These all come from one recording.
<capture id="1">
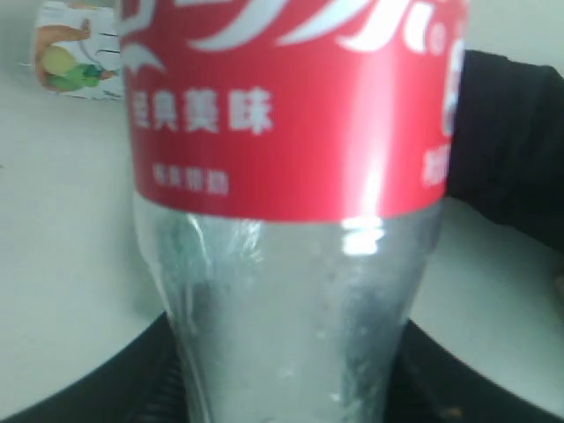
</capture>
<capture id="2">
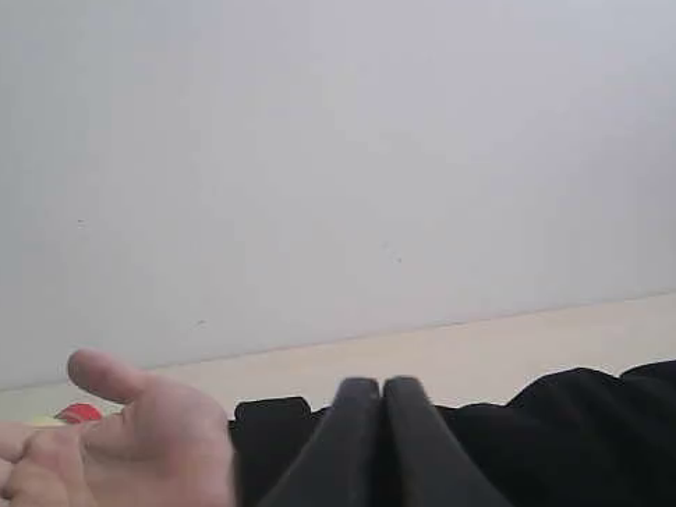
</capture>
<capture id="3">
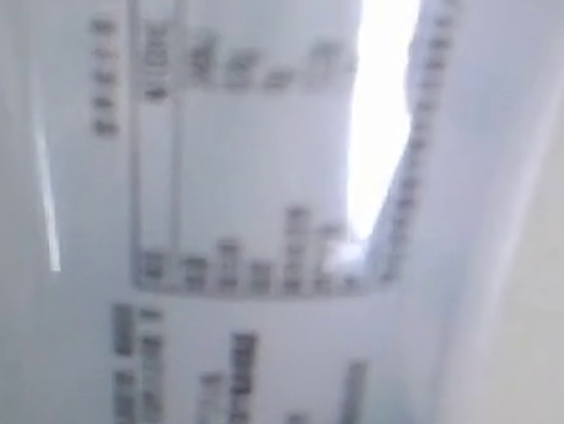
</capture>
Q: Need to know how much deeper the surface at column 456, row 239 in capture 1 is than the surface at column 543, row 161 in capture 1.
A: It's 9 centimetres farther away.
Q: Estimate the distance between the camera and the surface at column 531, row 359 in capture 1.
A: Its depth is about 37 centimetres.
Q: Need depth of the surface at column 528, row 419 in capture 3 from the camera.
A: Approximately 15 centimetres.
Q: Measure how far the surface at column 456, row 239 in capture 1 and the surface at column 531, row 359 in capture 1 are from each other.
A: Best guess: 12 centimetres.
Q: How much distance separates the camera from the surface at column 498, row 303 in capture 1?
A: The surface at column 498, row 303 in capture 1 sits about 37 centimetres away.
